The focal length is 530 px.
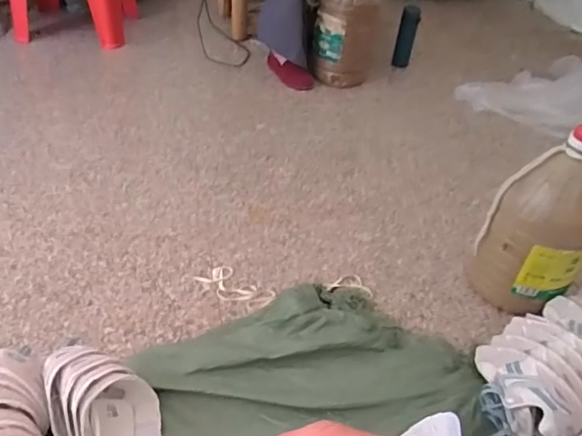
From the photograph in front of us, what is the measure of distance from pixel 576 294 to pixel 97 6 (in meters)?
1.780

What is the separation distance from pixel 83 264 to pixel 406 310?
75.5 cm

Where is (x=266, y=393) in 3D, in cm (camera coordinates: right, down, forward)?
(-4.8, 33.4, 99.5)

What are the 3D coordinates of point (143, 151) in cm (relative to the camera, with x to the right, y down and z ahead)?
(-44.0, -19.8, 156.4)

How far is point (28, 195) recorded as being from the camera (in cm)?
137.9

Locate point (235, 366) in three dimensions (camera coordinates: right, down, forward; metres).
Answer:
(-0.110, 0.294, 1.028)

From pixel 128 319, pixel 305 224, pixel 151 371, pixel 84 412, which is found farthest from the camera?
pixel 305 224

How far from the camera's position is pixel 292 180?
4.997ft

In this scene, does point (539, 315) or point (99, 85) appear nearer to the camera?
point (539, 315)

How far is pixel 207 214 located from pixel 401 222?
0.515 m

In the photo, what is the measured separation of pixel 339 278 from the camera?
1.263m

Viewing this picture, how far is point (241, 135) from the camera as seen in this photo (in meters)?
1.666

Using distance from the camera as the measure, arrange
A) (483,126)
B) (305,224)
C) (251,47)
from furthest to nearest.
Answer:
(251,47) > (483,126) > (305,224)

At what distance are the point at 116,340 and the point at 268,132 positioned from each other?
0.873 metres

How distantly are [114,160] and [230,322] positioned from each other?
0.680 m

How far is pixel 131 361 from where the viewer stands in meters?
1.016

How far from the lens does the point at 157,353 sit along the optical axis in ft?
3.425

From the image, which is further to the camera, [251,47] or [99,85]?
[251,47]

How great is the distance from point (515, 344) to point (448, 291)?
24.6 cm

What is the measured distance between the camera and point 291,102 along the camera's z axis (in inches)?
73.29

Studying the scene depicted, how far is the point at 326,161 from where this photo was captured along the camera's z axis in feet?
5.296

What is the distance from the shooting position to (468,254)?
54.10 inches

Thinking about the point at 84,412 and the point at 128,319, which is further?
the point at 128,319
